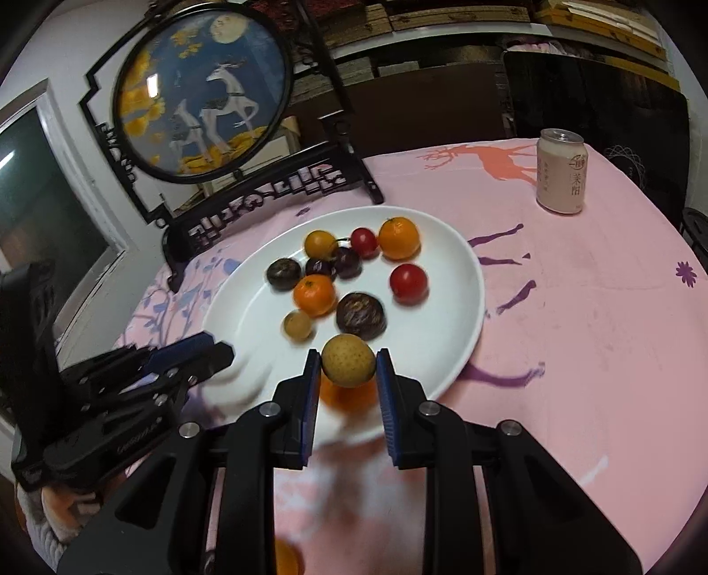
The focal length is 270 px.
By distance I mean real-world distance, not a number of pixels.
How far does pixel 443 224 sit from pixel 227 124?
1.118 ft

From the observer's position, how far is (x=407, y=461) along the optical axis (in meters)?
0.063

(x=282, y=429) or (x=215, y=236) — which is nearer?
(x=282, y=429)

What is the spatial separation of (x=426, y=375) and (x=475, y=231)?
0.173 metres

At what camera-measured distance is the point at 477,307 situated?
0.542 feet

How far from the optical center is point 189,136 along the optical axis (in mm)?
316

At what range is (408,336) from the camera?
19.9 cm

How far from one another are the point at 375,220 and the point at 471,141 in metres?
0.852

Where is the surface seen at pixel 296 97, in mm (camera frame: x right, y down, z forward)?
(-231, -827, 947)

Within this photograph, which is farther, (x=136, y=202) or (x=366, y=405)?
(x=136, y=202)

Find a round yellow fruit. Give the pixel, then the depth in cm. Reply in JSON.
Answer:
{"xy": [348, 360], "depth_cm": 12.0}

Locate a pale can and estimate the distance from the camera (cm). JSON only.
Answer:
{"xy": [561, 171], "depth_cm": 20.1}

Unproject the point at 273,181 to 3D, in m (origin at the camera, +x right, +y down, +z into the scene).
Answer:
(-0.123, -0.172, 0.400)

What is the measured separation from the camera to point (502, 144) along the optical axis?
1.281 feet

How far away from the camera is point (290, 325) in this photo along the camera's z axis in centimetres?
21.7

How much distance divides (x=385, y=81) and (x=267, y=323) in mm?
984

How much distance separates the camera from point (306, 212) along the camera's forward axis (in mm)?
416

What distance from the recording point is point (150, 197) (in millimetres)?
1031

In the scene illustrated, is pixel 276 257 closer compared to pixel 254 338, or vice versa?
pixel 254 338
